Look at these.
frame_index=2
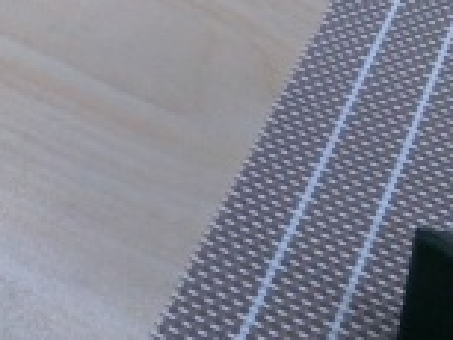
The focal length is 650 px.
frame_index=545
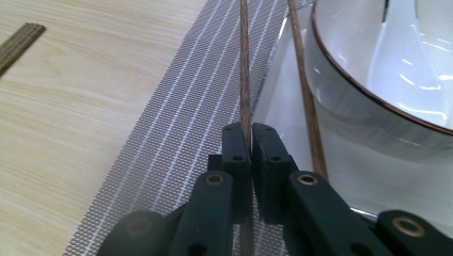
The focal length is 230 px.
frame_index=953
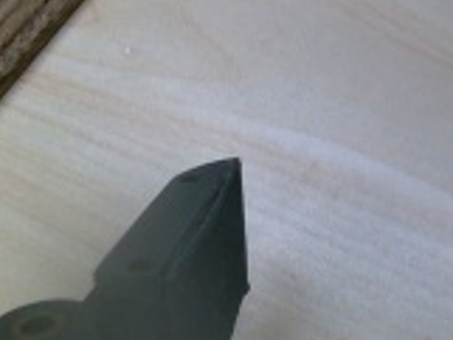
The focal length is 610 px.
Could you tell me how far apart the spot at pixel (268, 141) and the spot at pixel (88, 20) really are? 2.4 inches
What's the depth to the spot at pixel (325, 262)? 4.6 inches
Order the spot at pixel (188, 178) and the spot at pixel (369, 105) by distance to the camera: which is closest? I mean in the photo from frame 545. the spot at pixel (369, 105)
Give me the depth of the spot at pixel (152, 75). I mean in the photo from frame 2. 5.2 inches
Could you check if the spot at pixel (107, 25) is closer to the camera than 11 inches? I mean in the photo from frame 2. yes
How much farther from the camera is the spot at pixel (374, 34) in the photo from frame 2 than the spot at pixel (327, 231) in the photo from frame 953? 1.1 inches
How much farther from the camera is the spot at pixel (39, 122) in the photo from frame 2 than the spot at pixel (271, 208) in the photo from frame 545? 1.6 inches
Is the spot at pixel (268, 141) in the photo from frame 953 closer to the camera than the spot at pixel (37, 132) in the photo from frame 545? yes
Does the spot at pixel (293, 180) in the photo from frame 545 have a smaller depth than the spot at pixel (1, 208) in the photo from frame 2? yes
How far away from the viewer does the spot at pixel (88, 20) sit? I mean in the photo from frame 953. 6.4 inches
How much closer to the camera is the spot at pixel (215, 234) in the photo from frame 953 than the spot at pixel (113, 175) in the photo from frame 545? 2.5 inches
